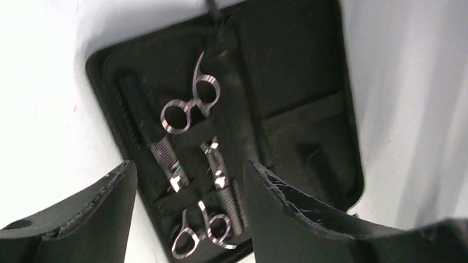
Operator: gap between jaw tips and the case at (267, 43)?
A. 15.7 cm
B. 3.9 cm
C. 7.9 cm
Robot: A
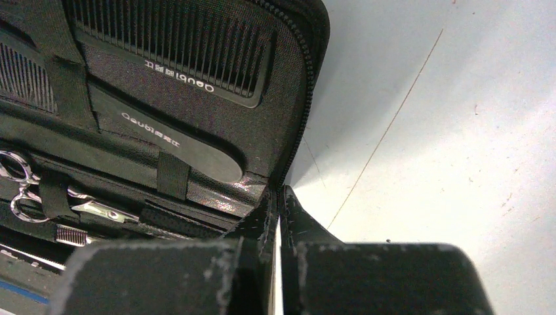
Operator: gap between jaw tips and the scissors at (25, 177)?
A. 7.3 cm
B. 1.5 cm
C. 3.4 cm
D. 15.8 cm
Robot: D
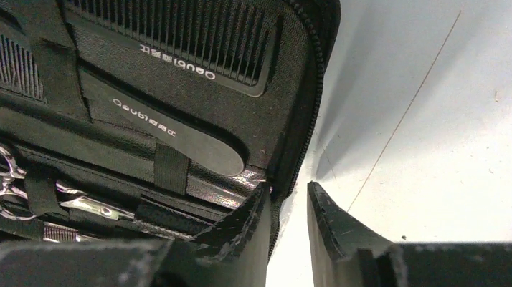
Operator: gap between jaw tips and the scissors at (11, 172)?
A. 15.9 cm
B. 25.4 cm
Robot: A
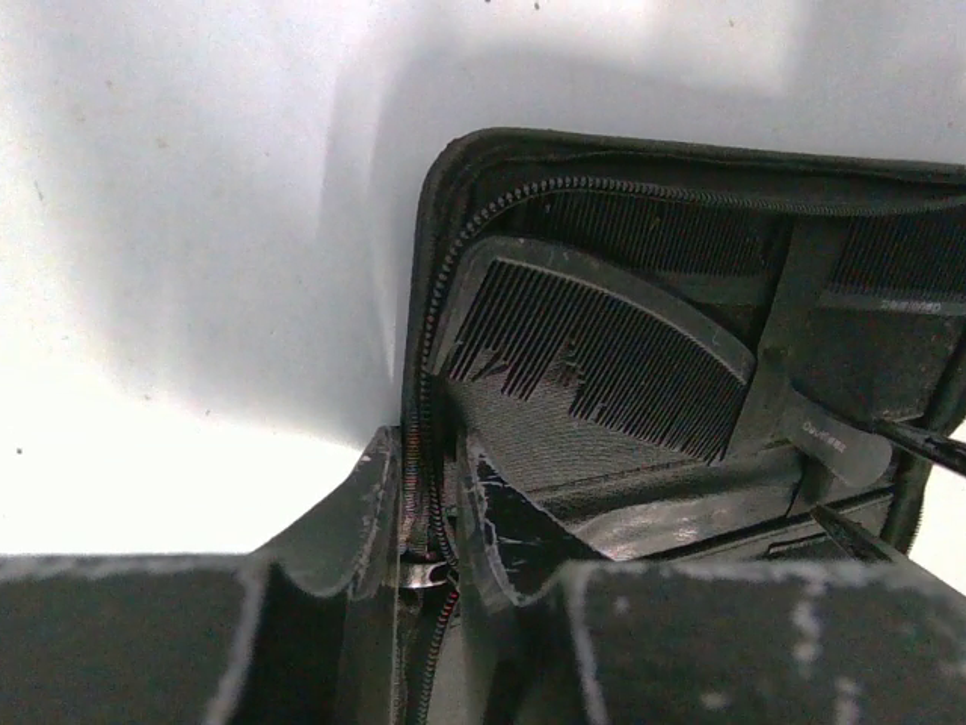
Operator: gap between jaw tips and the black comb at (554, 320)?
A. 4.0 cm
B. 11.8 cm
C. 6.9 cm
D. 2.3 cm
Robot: A
